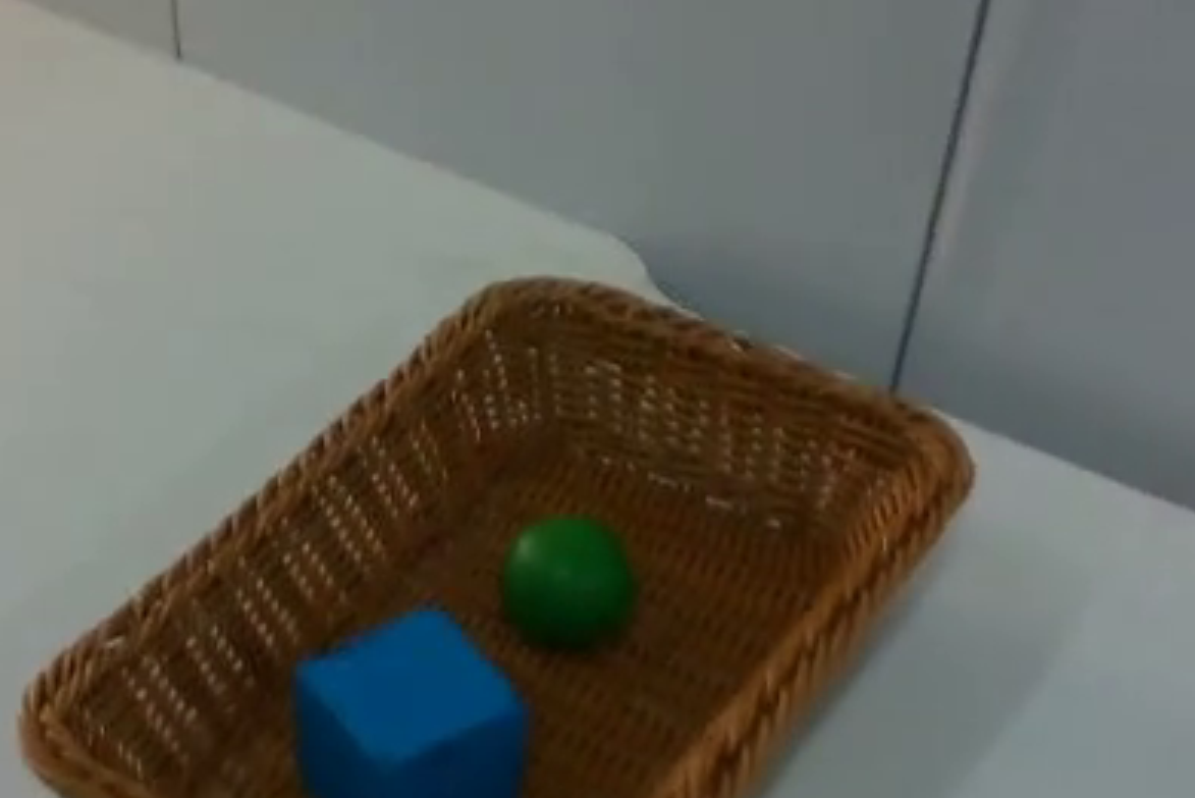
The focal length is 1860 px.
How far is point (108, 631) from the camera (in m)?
0.57
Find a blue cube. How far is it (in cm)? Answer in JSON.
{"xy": [408, 716], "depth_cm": 53.4}
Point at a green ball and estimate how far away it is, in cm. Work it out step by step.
Pixel: (566, 579)
Opposite edges: (502, 582), (634, 582)
Size in pixels = 634 - 502 = 132 px
Physical size ≈ 4.3 cm
Distance from the camera = focal length * physical size / size in pixels = 1860 * 4.3 / 132 = 60.6 cm
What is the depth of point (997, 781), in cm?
60.9
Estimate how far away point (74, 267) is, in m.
0.81
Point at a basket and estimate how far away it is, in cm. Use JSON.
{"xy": [774, 493], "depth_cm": 67.0}
